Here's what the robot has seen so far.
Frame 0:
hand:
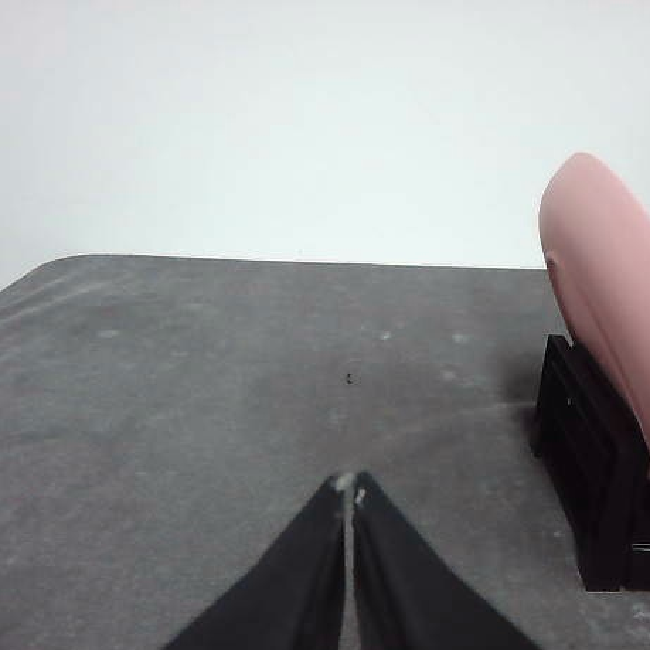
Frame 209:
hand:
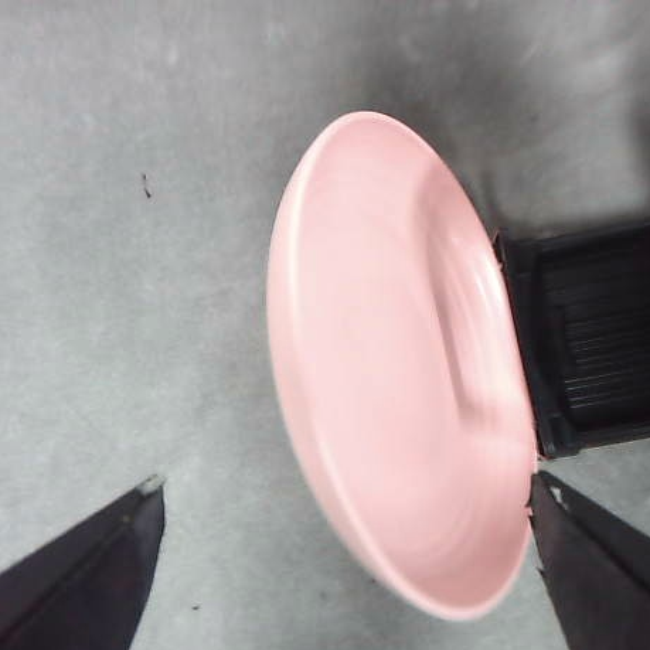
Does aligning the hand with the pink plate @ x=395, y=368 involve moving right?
Yes.

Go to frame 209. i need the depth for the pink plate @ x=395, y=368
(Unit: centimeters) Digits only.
27.0

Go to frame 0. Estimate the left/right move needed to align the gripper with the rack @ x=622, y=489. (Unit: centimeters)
11.8 right

